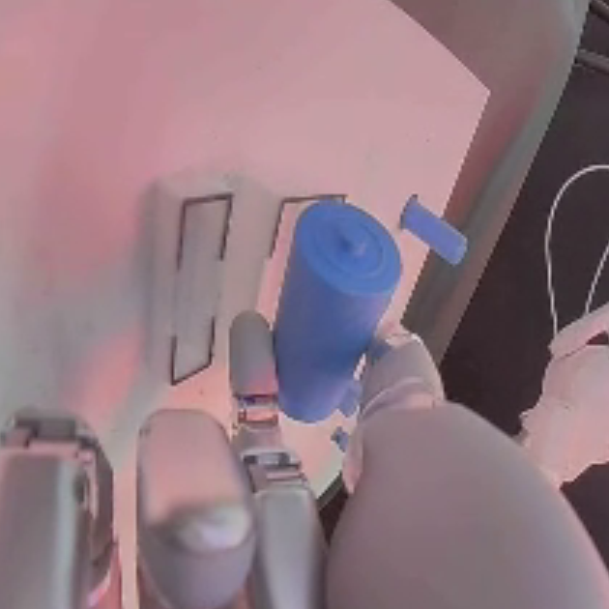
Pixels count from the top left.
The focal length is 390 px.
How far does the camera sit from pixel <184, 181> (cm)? Its depth is about 12.0 centimeters.
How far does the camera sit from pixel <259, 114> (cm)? Its depth is about 13.4 centimeters.
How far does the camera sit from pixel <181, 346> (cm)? Its depth is about 13.5 centimeters.
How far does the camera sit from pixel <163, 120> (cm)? Its depth is about 10.7 centimeters.
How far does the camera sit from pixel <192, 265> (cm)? Its depth is about 12.5 centimeters.
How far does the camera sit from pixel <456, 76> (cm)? Its depth is about 23.7 centimeters.
